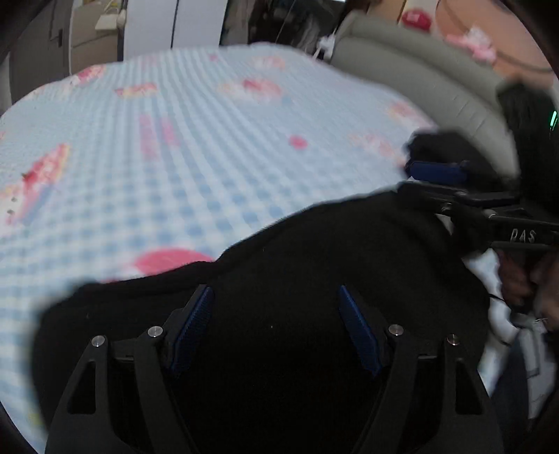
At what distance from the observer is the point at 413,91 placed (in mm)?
709

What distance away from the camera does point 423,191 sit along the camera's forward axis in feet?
0.491

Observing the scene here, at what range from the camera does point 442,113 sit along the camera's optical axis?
62.6 cm

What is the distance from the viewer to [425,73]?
0.629m

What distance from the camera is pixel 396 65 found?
72.9 cm

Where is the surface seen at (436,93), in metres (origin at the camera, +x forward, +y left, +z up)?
(0.615, -0.731, 0.619)

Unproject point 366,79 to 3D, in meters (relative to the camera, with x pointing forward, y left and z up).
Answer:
(0.888, -0.496, 0.823)

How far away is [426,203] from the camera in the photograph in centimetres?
15.0

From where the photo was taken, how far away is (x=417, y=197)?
0.511ft

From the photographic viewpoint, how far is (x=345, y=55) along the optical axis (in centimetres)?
93.2

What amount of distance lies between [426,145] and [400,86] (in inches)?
29.12

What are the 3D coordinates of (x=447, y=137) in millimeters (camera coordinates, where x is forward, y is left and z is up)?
(332, -385, 205)

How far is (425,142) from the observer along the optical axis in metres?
0.345
